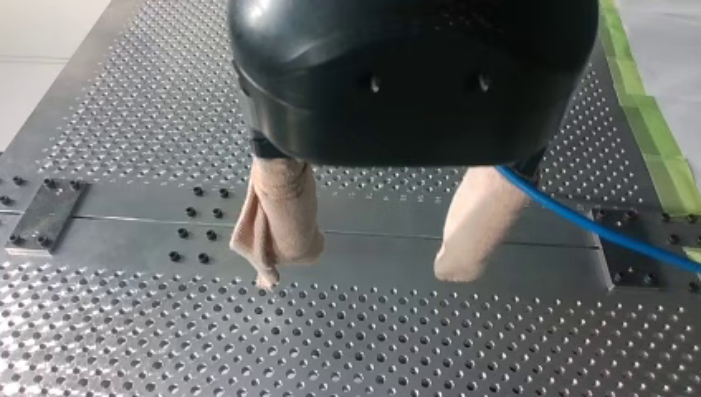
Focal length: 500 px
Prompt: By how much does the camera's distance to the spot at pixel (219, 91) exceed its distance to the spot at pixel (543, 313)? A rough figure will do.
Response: Roughly 21 cm

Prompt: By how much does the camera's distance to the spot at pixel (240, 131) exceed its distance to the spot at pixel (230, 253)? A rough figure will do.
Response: Roughly 12 cm

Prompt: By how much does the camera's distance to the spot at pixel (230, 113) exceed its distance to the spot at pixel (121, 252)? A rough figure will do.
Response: Roughly 14 cm

